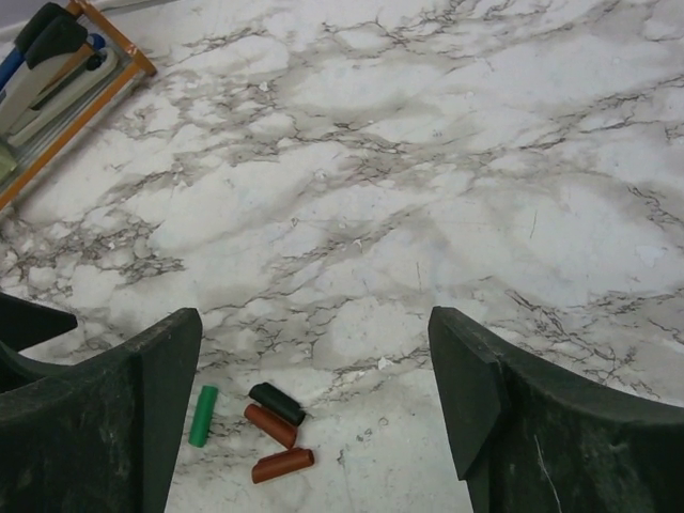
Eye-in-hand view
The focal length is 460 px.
Q: Which has the larger distance to the camera, pixel [453, 352] or pixel [204, 294]?
A: pixel [204, 294]
Q: Tell me how far into the scene pixel [454, 350] sits, measured from the camera. I need it in inches.
A: about 4.8 in
Q: From where this photo was taken, how far away is pixel [92, 125] (inches)?
A: about 19.5 in
